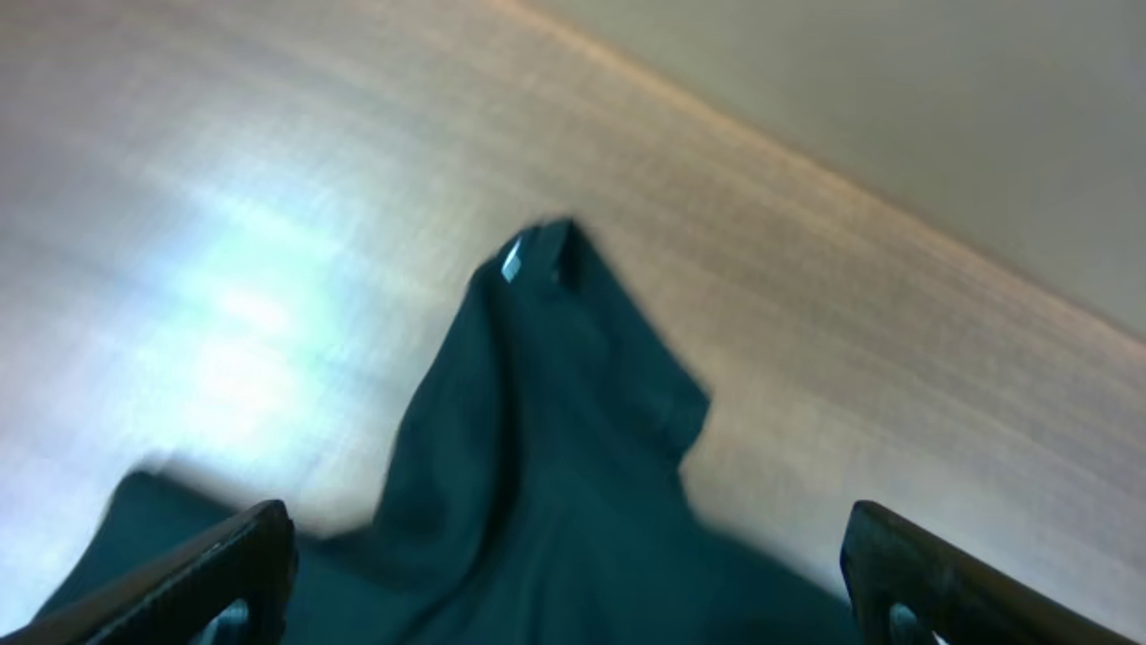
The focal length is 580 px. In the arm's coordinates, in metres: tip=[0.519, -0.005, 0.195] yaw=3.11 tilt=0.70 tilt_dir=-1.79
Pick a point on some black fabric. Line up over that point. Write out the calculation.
Black fabric: pixel (534, 543)
Going straight down, the gripper lands at: (506, 483)
Offset right in the picture ≈ 0.015 m
Offset up in the picture ≈ -0.029 m
Picture right, in the arm's axes = (cos(yaw), sin(yaw)) = (cos(3.11), sin(3.11)) = (-1.000, 0.032)
Picture up, in the arm's axes = (-sin(yaw), cos(yaw)) = (-0.032, -1.000)
Move = offset right * picture right + offset up * picture up = 0.015 * (-1.000, 0.032) + (-0.029) * (-0.032, -1.000) = (-0.014, 0.029) m
Goal = tip + move = (0.519, -0.005) + (-0.014, 0.029) = (0.505, 0.024) m
Length of the move = sqrt((-0.014)^2 + 0.029^2) = 0.032 m
Already lined up (within 0.02 m)? 0.032 >= 0.02, so no
